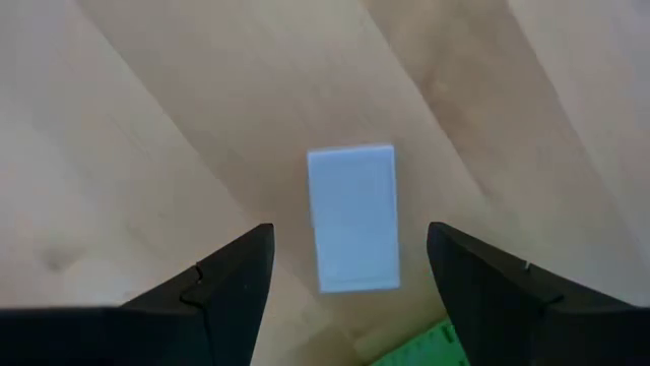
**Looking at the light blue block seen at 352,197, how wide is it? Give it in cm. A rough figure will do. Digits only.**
3

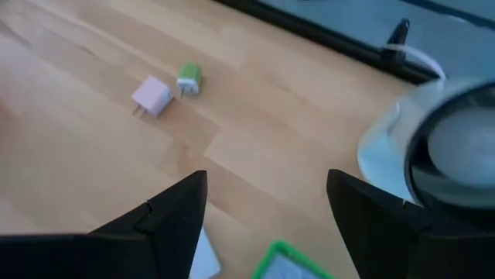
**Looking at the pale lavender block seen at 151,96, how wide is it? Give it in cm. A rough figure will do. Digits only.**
4

